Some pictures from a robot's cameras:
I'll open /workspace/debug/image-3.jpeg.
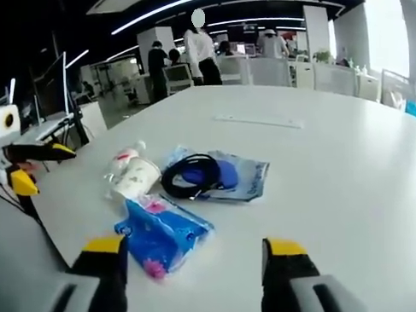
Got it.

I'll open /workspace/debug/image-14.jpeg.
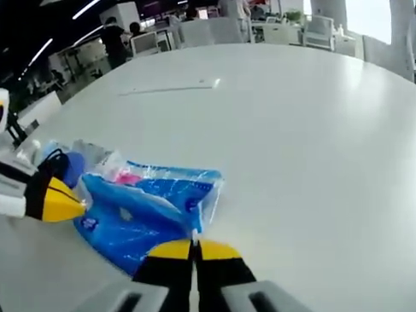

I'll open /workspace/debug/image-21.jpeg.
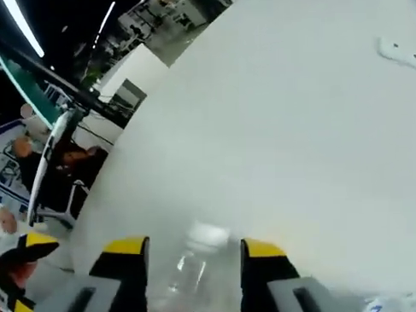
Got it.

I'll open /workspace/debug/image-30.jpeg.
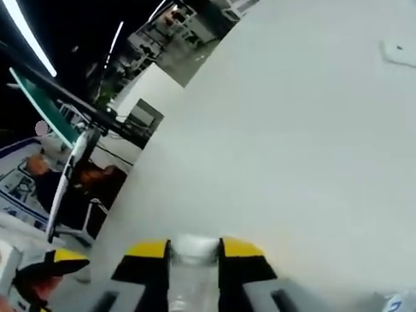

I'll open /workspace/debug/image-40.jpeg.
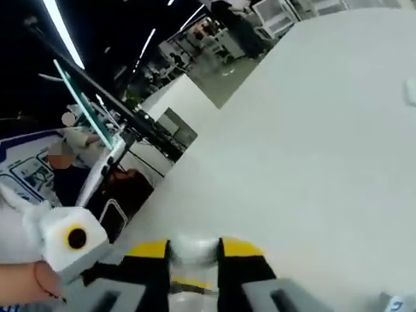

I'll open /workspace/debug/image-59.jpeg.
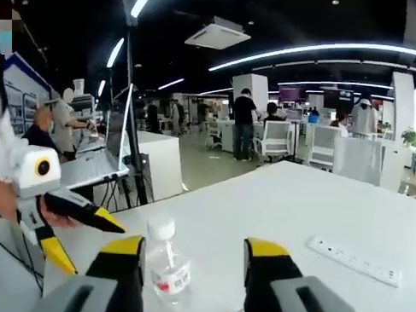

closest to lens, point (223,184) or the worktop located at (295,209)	the worktop located at (295,209)
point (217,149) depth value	476.8cm
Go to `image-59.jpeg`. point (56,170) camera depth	18.5cm
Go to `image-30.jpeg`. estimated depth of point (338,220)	10.3cm
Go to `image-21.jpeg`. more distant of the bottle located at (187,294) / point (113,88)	point (113,88)
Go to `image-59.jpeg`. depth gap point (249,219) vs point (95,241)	12.1cm
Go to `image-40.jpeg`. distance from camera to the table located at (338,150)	18.1cm
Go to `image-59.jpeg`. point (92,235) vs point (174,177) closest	point (92,235)
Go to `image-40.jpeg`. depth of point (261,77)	44.9cm
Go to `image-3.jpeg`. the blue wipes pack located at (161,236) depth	21.8cm
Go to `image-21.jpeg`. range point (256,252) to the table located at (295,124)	11.5cm
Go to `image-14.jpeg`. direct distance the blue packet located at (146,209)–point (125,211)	2.5cm
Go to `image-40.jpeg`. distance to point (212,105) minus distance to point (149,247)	188.1cm
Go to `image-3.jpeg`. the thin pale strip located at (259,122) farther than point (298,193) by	26.3cm
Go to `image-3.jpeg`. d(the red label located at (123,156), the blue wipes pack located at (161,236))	21.0cm
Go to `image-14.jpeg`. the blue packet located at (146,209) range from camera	13.1cm
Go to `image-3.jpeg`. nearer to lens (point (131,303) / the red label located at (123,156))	point (131,303)
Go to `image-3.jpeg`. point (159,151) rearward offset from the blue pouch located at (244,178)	14.9cm
